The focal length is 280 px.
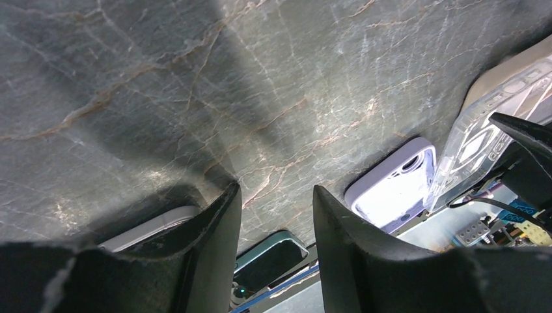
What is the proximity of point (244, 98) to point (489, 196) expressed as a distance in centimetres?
42.7

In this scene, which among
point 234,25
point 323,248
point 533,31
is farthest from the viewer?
point 533,31

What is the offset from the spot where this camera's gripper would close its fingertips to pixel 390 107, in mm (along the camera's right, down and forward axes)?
(66, -47, 13)

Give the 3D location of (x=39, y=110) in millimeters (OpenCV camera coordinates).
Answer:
(-69, -13, 80)

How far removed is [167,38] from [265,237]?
6.14 inches

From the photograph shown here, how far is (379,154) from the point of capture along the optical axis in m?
0.195

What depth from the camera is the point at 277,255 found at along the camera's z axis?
22.0 cm

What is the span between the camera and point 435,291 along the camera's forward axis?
0.038 meters

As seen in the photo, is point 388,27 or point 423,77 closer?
point 388,27

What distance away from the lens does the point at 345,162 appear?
0.600ft

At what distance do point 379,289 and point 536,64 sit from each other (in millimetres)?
204

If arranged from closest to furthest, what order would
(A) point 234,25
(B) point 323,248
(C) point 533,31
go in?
(A) point 234,25 → (B) point 323,248 → (C) point 533,31

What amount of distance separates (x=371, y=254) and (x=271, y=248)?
0.496ft

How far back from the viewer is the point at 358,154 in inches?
7.19

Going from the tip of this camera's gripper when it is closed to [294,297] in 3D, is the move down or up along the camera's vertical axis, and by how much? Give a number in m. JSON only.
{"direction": "down", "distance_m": 0.156}

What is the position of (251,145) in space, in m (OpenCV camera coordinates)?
(-0.013, -0.005, 0.131)

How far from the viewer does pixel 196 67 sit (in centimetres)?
9.3

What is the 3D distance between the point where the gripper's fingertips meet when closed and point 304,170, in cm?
2.6

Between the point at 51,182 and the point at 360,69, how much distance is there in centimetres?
13.1

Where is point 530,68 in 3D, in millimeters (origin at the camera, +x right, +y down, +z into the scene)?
(156, -56, 174)

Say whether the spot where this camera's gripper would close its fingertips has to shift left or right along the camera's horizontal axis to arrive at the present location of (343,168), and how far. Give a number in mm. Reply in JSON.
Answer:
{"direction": "right", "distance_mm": 44}

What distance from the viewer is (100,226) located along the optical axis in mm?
123

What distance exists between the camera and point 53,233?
11.3 cm

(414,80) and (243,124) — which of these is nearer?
(243,124)

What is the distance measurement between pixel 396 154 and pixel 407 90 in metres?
0.057

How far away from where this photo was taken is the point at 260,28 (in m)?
0.093
